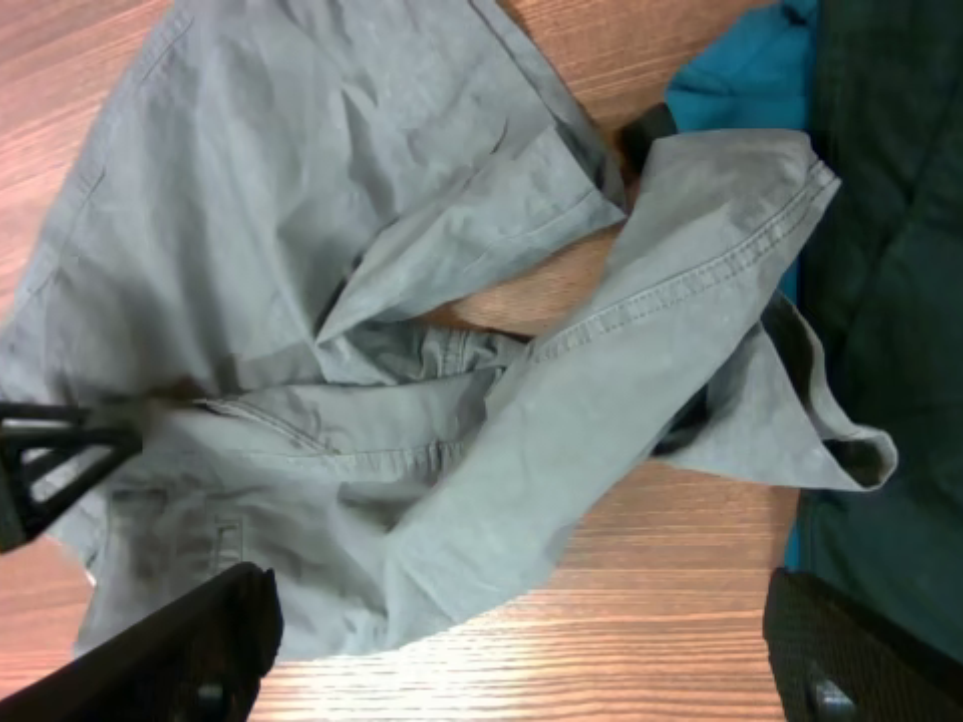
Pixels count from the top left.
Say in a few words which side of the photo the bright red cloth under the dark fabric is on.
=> It's teal blue, not red; right side.
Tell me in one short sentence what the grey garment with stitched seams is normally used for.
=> It is normally worn as clothing.
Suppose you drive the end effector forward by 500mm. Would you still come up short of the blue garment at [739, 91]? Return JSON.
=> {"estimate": false}
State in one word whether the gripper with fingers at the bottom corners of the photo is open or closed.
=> Open
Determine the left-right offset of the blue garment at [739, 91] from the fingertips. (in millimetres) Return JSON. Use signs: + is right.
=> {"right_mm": 95}
